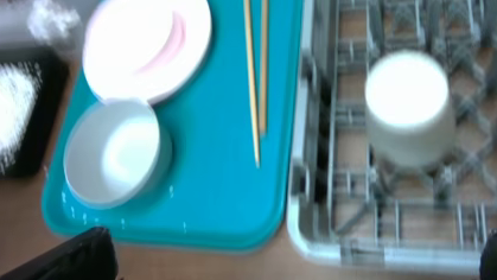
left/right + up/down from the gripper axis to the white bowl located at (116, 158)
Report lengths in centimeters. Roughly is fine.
It's 22 cm left and 17 cm down.
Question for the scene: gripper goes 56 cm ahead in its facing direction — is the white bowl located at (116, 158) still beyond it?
no
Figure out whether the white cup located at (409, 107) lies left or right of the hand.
Right, no doubt.
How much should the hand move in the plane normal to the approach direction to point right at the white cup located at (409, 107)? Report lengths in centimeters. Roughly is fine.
It's 7 cm right and 3 cm down in the gripper's frame.
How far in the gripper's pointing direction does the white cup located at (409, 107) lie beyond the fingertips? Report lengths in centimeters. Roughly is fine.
Something like 16 cm.
